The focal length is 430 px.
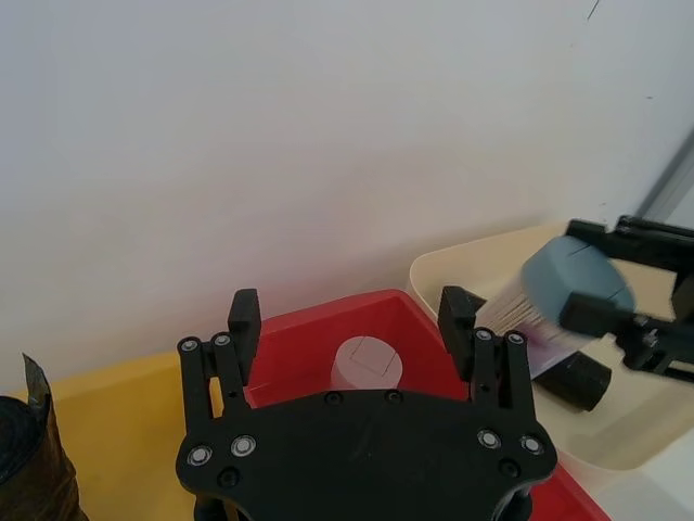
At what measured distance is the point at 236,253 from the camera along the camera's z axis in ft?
1.14

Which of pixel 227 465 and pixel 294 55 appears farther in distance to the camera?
pixel 294 55

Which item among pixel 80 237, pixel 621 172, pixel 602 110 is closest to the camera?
pixel 80 237

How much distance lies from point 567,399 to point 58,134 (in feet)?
1.54

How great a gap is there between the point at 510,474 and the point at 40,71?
0.864 feet

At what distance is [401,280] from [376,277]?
0.04 m

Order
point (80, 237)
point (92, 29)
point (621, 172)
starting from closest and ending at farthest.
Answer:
point (92, 29)
point (80, 237)
point (621, 172)

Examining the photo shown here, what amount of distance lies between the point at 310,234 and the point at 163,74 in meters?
0.18

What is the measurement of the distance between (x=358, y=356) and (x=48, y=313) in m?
0.21

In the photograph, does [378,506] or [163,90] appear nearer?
[378,506]

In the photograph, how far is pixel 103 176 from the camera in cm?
25.7

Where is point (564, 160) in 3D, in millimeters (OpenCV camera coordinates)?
(263, -114, 517)

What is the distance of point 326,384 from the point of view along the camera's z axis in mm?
403

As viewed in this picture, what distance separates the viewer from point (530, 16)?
0.36m

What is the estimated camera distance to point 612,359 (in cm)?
47.9

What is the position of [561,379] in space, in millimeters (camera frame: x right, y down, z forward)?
(207, 122, 413)

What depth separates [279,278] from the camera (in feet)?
1.28

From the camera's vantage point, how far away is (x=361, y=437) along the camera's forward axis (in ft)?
0.34

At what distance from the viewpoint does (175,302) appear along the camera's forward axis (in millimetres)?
342

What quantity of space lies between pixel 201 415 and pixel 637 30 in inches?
21.30

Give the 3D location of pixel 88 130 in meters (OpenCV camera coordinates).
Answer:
(-0.146, -0.069, 0.238)

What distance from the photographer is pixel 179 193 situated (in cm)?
29.0

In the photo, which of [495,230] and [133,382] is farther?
[495,230]
